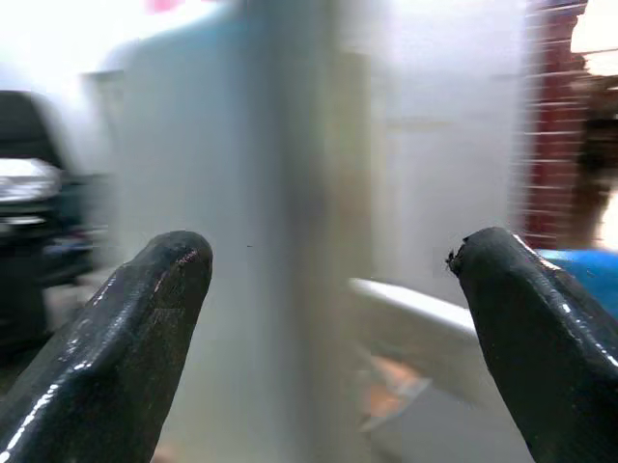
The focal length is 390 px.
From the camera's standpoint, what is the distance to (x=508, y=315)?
0.079m

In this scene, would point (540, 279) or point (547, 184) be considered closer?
point (540, 279)

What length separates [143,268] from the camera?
0.073 metres

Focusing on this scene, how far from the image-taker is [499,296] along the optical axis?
0.082m

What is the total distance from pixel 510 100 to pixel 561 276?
867 millimetres

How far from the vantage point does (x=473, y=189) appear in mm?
858

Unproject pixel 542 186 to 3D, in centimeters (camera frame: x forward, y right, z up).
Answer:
(81.3, 49.2, 8.4)

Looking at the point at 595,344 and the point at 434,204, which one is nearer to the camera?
the point at 595,344

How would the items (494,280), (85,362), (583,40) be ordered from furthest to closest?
(583,40) → (494,280) → (85,362)

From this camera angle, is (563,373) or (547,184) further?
(547,184)

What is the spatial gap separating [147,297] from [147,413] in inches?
0.83

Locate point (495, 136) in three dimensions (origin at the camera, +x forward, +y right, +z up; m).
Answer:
(0.823, 0.399, 0.191)

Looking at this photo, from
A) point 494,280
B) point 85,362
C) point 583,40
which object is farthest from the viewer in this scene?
point 583,40

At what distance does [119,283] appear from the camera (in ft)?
0.232

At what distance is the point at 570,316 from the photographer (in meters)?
0.064

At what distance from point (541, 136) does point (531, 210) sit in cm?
15.4

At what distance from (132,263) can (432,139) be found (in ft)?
2.850

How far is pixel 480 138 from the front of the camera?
2.726ft

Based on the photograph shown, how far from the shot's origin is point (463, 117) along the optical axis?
831mm

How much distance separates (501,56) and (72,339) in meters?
0.931

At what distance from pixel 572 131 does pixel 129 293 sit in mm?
928

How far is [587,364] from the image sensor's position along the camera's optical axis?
5.8 cm

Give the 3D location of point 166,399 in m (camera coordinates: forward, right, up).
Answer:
(0.078, -0.028, -0.034)
